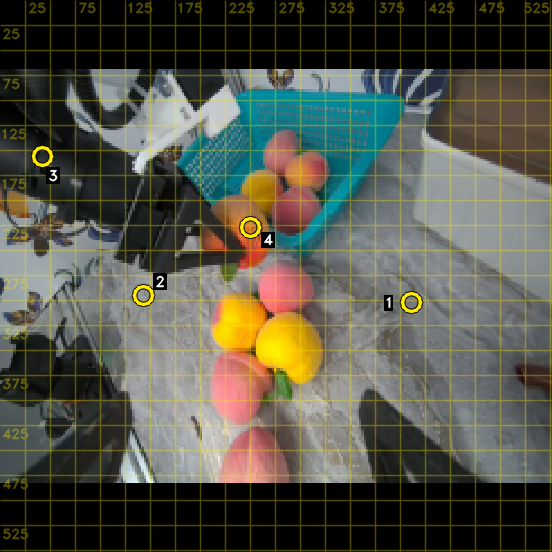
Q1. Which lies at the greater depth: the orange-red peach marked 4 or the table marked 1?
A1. the table

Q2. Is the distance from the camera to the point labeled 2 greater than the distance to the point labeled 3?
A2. yes

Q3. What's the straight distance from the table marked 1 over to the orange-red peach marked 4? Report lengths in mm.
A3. 241 millimetres

